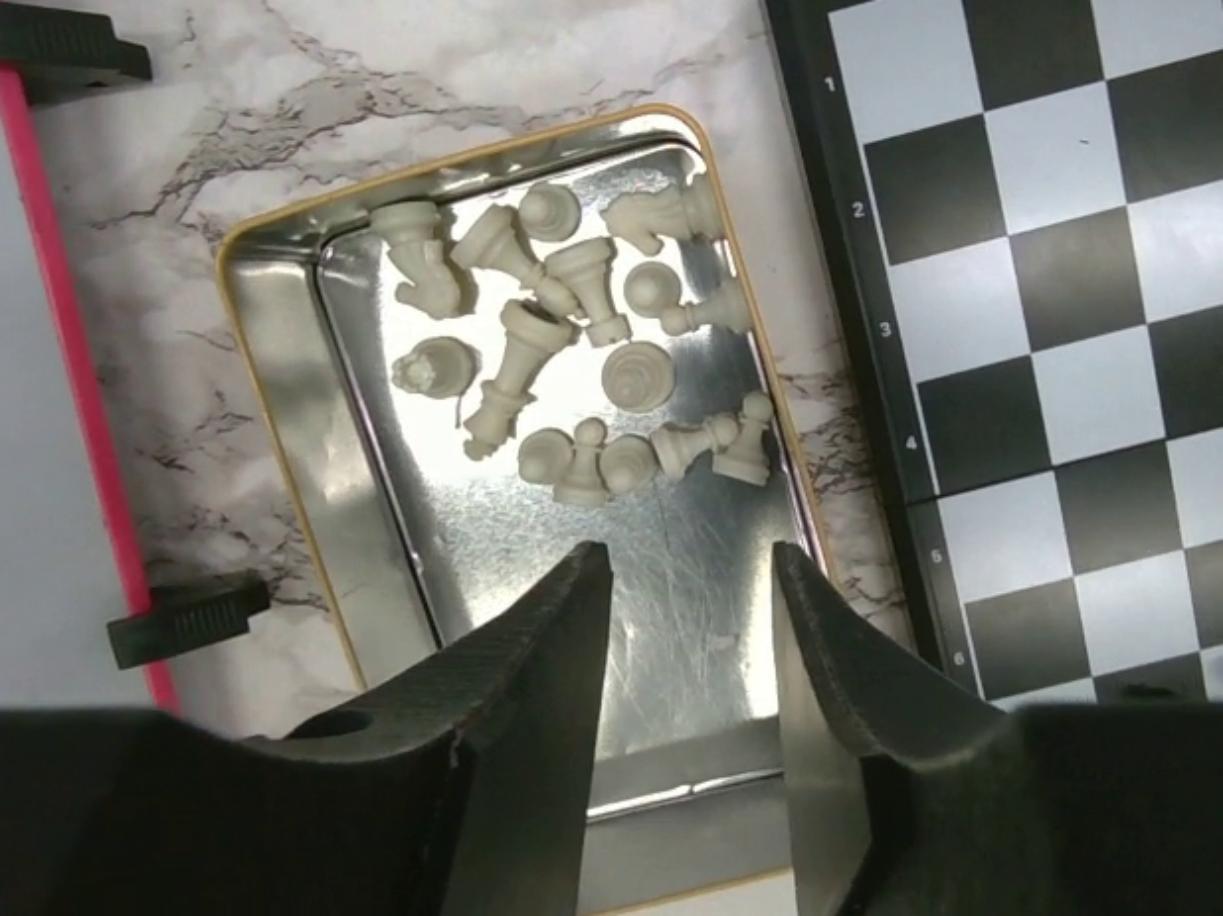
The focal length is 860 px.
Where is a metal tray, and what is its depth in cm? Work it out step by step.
Position in the image: (440, 535)
Endpoints: (329, 598), (795, 457)
Size in the image = sqrt((795 - 329)^2 + (598 - 457)^2) = 487 px
True size: about 12.9 cm
Distance from the camera = focal length * true size / size in the image = 860 * 12.9 / 487 = 22.8 cm
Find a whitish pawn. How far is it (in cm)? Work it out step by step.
Position in the image: (743, 461)
Endpoints: (737, 480), (763, 395)
Size in the image = sqrt((763 - 737)^2 + (480 - 395)^2) = 89 px
True size: about 2.5 cm
Distance from the camera = focal length * true size / size in the image = 860 * 2.5 / 89 = 24.2 cm
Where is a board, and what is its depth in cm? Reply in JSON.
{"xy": [1186, 179], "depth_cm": 22.1}
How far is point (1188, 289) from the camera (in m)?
0.226
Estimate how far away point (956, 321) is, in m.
0.228
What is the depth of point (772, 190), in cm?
23.7
